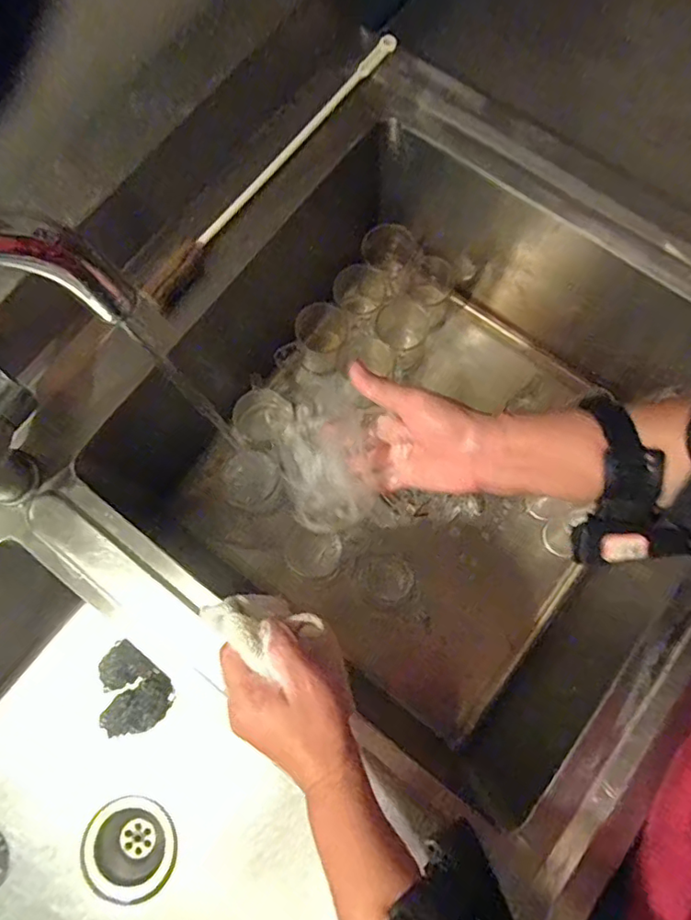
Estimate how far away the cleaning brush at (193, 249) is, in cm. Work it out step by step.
Edge pixels: (386, 33), (153, 302)
Physical size parallel to the image plane ≈ 37.1 cm
Size in pixels = √((386 − 153)² + (302 − 33)²) = 356 px
Focal length ≈ 560 px
Distance = focal length × physical size / size in pixels = 560 × 37.1 / 356 = 58.4 cm
